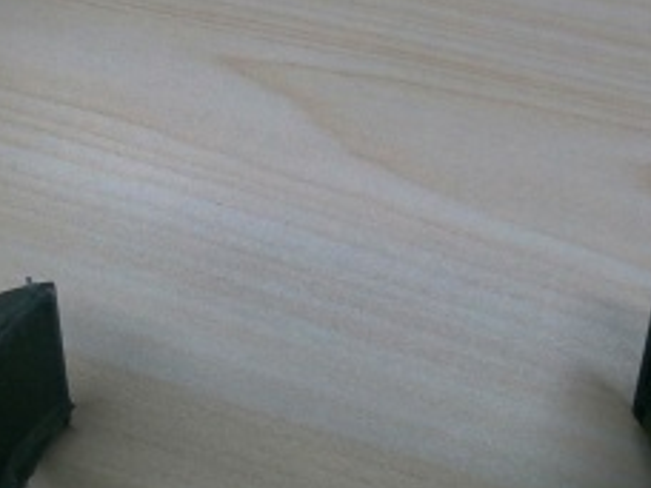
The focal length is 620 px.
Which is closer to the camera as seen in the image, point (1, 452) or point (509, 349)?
point (1, 452)

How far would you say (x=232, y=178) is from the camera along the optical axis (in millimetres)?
119

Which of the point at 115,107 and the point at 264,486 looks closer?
the point at 264,486

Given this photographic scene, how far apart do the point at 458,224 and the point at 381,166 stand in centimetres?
1.9

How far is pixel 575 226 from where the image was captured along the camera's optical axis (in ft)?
0.38

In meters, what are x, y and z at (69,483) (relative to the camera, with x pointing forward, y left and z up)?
(0.090, 0.038, -0.036)

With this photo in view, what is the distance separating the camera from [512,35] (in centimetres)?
14.1

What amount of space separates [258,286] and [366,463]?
35mm

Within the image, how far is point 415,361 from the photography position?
0.10 metres

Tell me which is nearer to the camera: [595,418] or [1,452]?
[1,452]

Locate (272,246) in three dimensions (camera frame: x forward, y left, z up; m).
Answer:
(0.112, 0.010, -0.001)

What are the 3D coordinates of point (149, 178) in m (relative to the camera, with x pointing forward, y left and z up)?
(0.119, 0.034, 0.013)

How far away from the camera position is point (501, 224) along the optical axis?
0.12 m

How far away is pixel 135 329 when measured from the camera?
103 millimetres

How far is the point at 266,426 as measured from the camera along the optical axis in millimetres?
96

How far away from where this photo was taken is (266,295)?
107mm

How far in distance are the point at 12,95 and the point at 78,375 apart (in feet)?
0.21

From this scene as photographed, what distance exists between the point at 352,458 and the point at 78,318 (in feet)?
0.17

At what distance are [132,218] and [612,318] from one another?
8.6 cm

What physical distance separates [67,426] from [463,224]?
0.251ft

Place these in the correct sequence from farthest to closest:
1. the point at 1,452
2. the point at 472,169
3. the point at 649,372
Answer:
the point at 472,169 > the point at 649,372 > the point at 1,452

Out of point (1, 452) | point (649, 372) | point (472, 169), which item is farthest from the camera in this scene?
point (472, 169)

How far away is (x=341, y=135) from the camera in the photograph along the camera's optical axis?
0.12m
